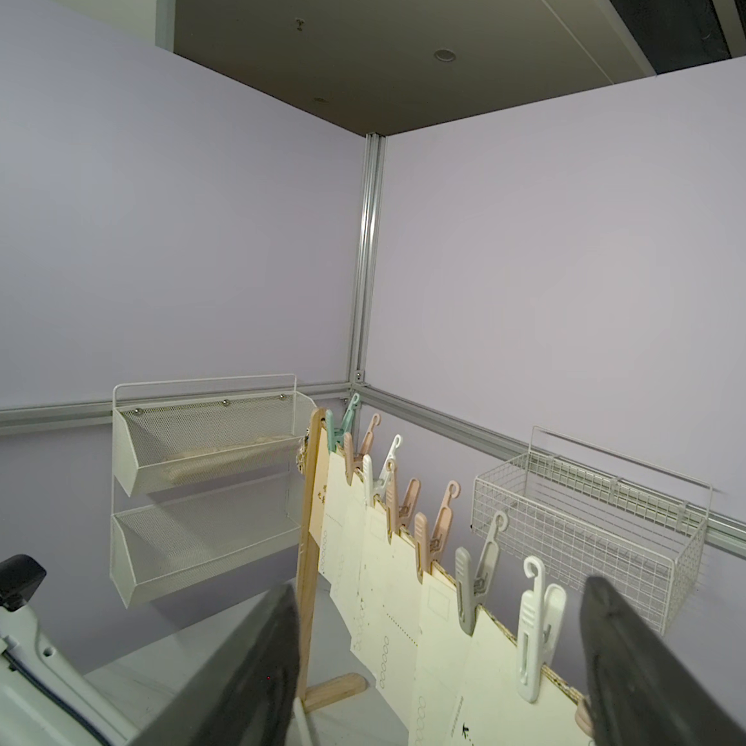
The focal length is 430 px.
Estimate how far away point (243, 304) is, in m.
0.84
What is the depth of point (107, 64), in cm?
63.4
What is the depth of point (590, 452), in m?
0.68
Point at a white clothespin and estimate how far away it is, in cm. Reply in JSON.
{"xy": [543, 602], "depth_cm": 24.2}
